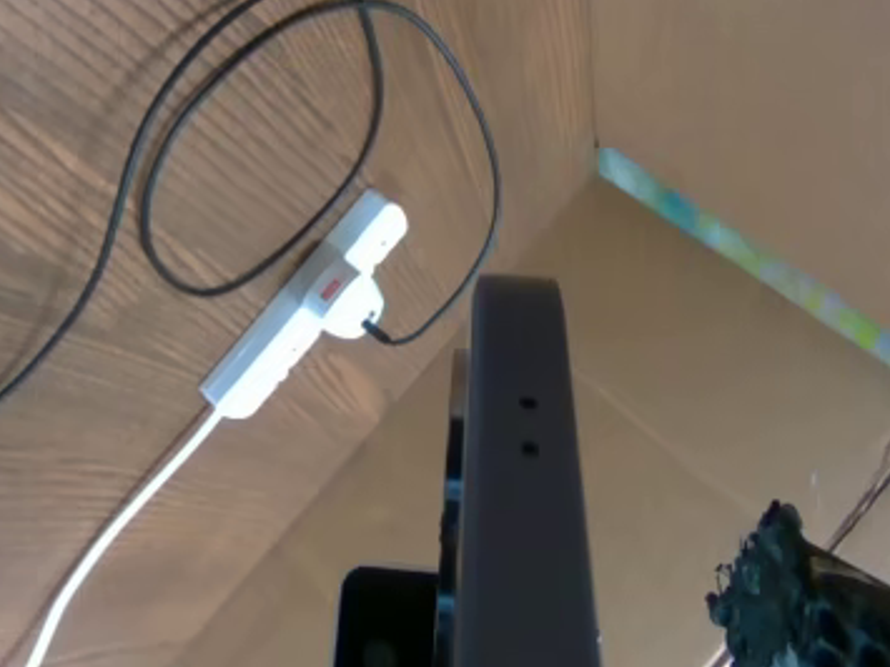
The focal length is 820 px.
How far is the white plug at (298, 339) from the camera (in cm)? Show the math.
Actual size ≈ 20.7 cm
Edges: (234, 417), (404, 214)
Size in the image = √((404 - 234)² + (417 - 214)²) = 265 px
Depth = focal length × actual size / size in the image = 820 × 20.7 / 265 = 64.1 cm
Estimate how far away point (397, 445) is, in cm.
97.2
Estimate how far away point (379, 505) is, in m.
0.959
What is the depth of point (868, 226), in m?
0.675
